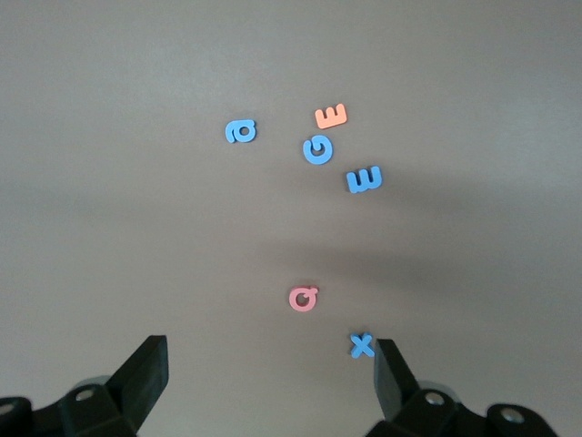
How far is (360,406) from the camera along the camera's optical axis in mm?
478

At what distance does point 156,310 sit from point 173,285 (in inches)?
1.76

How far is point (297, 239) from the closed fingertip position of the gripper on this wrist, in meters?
0.265

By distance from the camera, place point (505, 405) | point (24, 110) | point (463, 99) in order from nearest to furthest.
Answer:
point (505, 405)
point (463, 99)
point (24, 110)

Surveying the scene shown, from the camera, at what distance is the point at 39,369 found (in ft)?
1.607

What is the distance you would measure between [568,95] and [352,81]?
22.9 centimetres

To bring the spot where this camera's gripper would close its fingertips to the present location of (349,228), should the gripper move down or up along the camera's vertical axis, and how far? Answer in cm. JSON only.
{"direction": "up", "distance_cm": 5.4}

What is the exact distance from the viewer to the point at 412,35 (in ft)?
1.198

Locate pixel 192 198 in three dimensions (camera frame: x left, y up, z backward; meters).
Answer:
(0.121, 0.028, -0.420)

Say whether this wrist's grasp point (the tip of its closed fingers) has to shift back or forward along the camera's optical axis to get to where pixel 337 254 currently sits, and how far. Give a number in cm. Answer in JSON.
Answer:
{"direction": "forward", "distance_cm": 26.3}

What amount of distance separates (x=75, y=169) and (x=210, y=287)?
21.5 cm

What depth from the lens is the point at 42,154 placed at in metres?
0.415

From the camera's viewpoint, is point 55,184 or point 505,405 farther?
point 55,184

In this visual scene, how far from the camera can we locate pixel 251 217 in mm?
422

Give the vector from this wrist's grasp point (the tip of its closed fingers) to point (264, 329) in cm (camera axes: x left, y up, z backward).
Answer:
(2.8, -7.6, -29.2)

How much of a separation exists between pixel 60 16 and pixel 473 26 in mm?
438

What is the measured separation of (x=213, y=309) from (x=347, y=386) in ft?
0.682

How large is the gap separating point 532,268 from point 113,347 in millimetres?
547

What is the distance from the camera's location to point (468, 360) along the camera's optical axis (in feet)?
1.485

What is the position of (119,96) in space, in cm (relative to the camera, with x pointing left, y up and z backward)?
(19.7, 14.2, -39.5)

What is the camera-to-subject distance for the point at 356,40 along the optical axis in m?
0.369

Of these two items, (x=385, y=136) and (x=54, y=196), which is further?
(x=54, y=196)

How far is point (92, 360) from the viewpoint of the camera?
0.483 m

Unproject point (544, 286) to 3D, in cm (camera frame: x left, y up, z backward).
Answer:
(-30.3, -7.7, -42.3)

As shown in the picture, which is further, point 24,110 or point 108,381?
point 24,110

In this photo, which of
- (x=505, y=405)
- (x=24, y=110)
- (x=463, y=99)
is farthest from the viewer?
(x=24, y=110)

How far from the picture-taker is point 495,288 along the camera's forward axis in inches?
16.81
